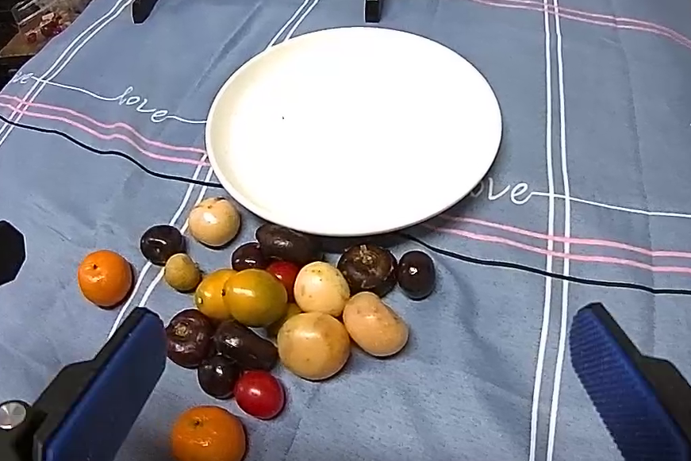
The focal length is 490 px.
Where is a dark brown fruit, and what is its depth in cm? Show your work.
Pixel: (417, 277)
Edge pixels: (416, 250), (416, 299)
Size in the image = 299 - 250 = 49 px
Real size ≈ 3.5 cm
Depth = focal length × real size / size in the image = 490 × 3.5 / 49 = 35.0 cm
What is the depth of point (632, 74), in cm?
47.0
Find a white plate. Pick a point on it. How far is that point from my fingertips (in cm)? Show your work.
Where the fingertips would meet: pixel (374, 305), depth ≈ 12.9 cm
White plate: pixel (343, 130), depth ≈ 44.6 cm
Forward = object depth - fingertip depth = 44.6 - 12.9 = 31.7 cm
Right of the fingertips ≈ -2.6 cm
Down from the fingertips ≈ -7.3 cm
Distance = √(forward² + right² + down²) = √(31.7² + (-2.6)² + (-7.3)²) = 32.6 cm
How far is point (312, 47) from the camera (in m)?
0.499
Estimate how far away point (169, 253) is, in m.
0.358
